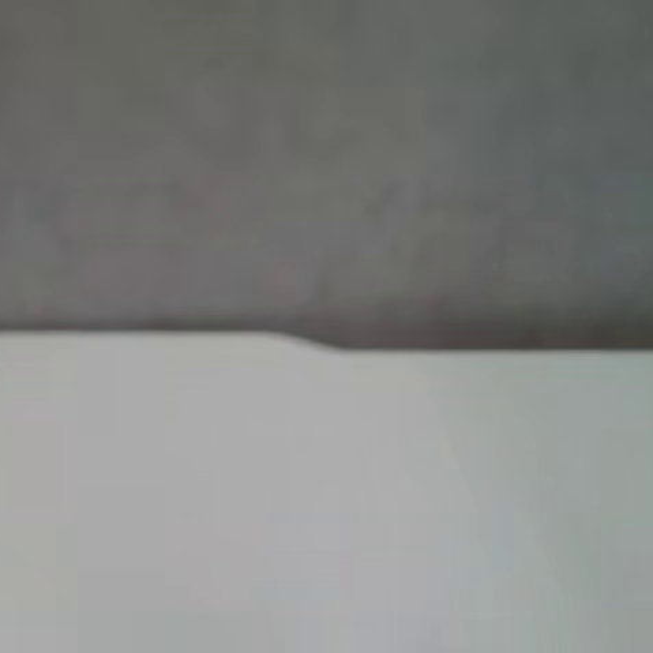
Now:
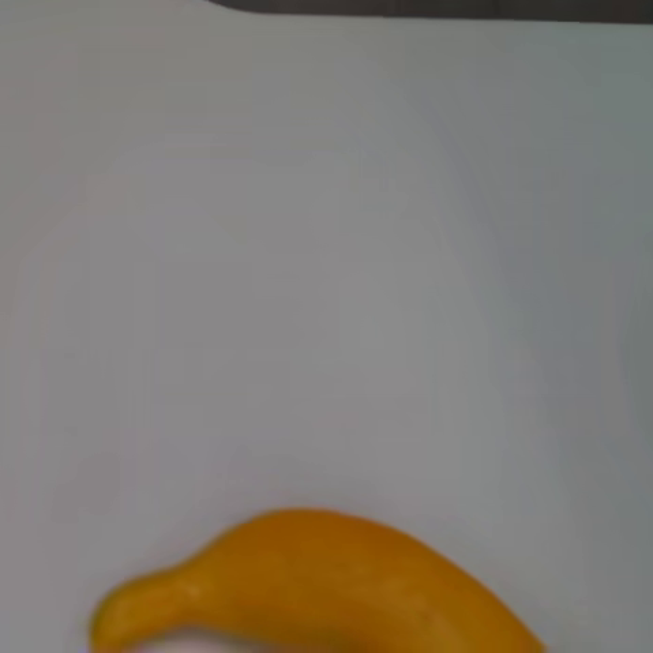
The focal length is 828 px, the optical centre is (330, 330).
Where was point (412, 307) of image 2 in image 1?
[502, 589]
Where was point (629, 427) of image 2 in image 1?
out of view
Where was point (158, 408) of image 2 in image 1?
out of view
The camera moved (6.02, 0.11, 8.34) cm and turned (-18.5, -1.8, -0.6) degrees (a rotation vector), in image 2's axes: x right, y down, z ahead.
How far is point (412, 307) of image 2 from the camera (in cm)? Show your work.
Same point in image 1: (502, 589)
Lens distortion: small
With the camera's turn undone = (502, 589) rotated by (18.5, 1.8, 0.6) degrees = (520, 316)
Parallax in x = 520 - 412 = 108 px
Pixels from centre = 520 - 330 = 190 px
Depth = (focal length * move right - pixels from centre * move ahead) / parallax = (828 * 6.02 - 190 * 8.34) / 108 = (4984.56 - 1584.6) / 108 = 3399.96 / 108 = 31.5 cm
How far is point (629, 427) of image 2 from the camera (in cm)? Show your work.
Same point in image 1: out of view, so can't triangulate
Depth ~ 30.1 cm
